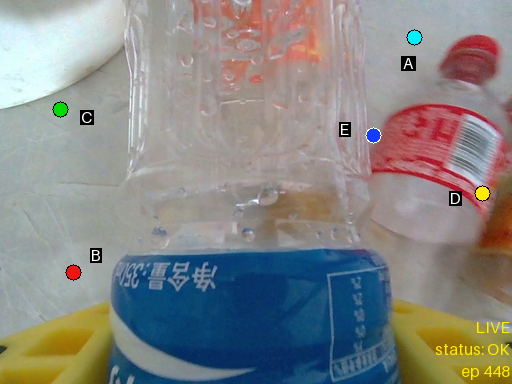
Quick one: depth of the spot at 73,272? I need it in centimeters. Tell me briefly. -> 15.0 centimetres or so.
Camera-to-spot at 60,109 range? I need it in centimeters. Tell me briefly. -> 17.0 centimetres or so.
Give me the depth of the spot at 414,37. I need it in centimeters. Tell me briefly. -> Estimated at 24.0 centimetres.
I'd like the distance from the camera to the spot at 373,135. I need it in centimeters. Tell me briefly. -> Close to 20.6 centimetres.
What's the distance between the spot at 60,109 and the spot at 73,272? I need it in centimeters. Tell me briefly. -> Around 8.8 centimetres.
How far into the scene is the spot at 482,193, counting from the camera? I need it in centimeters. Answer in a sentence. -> It's 13.5 centimetres away.
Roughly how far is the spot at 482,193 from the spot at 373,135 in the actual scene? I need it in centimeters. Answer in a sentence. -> That's roughly 8.4 centimetres.
